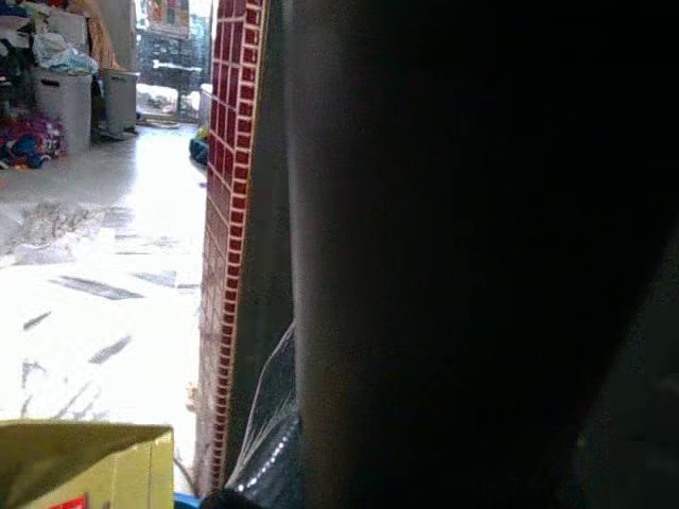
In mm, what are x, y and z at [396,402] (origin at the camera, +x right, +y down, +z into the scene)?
(9, 24, 69)

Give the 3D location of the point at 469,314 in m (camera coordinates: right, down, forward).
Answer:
(0.018, 0.009, 0.061)

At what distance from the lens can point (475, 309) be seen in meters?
0.06

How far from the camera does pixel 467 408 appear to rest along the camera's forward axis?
0.07 m

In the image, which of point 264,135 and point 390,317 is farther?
point 264,135

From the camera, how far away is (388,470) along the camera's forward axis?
0.07 metres

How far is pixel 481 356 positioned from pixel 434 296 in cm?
1.2

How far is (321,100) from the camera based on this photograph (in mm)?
58

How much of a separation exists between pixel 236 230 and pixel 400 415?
454 millimetres

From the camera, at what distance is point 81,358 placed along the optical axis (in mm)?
1133

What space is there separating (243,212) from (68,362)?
0.92 meters

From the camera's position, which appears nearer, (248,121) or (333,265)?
(333,265)

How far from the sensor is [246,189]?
1.559 feet

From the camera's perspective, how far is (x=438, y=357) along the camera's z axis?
0.06m

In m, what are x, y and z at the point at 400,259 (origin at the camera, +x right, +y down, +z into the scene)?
(0.008, 0.001, 0.060)

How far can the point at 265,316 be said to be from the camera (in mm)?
579

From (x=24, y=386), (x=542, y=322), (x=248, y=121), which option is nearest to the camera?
(x=542, y=322)

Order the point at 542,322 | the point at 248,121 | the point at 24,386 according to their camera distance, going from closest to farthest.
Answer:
the point at 542,322 < the point at 248,121 < the point at 24,386

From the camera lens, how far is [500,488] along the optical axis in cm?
7.2

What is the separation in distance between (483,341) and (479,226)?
0.059 feet

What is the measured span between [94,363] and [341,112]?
4.214ft

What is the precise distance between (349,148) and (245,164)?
1.386ft

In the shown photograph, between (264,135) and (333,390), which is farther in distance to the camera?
(264,135)
